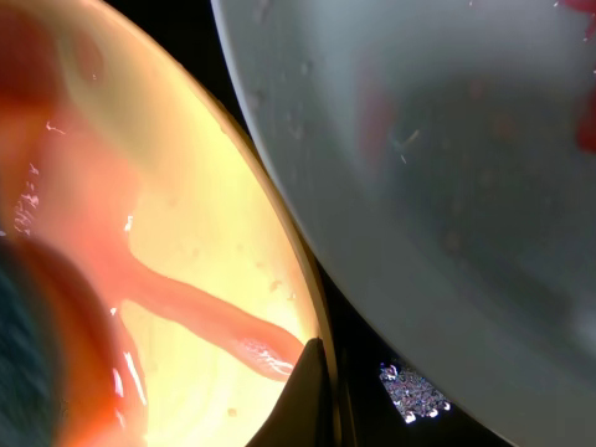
Tell me whether the spot at pixel (276, 237) is closer to the camera than the spot at pixel (153, 255).
Yes
What distance is there between the spot at pixel (52, 60) and the spot at pixel (276, 237)? Round it. Tell me briefly.
About 7 centimeters, straight-line.
Tell me the distance from the viewpoint to the spot at pixel (52, 60). Round it. Tell me briefly.
I'd say 11 centimeters.
how far between the spot at pixel (433, 349) and the spot at pixel (153, 255)
Round it. Tell me briefly.
That's roughly 8 centimeters.
the depth at the spot at pixel (481, 352)? Round it. Tell me briefly.
Depth: 7 centimeters.
How far off is the spot at pixel (245, 143) from the spot at pixel (481, 352)? Round it. Tell me briefly.
I'd say 6 centimeters.
